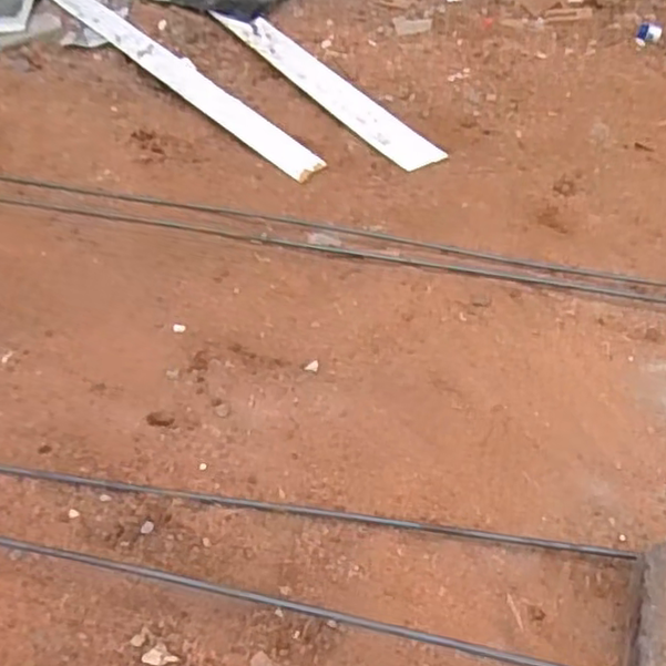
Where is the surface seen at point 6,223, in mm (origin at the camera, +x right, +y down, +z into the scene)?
(-489, -160, 1127)

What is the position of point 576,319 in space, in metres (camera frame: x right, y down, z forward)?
(0.312, -0.016, 0.885)

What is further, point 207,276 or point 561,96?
point 561,96

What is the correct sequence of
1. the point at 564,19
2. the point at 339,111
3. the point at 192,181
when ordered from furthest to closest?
the point at 564,19 > the point at 339,111 > the point at 192,181

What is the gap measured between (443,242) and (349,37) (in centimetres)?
66.8

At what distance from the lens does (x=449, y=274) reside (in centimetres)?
97.5

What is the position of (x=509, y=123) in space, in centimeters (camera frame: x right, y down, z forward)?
(31.3, -36.4, 126.8)

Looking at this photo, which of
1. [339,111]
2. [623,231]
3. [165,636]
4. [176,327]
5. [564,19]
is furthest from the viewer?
[564,19]

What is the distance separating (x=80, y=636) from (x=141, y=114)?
39.90 inches

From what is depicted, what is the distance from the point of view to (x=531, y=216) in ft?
3.471

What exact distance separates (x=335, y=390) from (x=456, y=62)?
2.733 ft

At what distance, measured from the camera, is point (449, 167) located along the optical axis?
46.38 inches

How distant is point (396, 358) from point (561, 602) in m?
0.354

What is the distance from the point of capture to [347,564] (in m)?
0.671

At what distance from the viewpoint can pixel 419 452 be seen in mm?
756

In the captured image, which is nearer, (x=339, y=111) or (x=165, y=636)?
(x=165, y=636)

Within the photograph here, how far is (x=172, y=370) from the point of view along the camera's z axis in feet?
2.832

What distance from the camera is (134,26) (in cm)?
158.0

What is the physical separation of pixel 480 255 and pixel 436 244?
0.223 feet

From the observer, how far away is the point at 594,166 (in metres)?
1.146

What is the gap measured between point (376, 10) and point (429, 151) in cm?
51.0

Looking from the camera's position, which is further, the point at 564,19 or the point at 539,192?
the point at 564,19

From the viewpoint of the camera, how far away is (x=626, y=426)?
0.779 meters
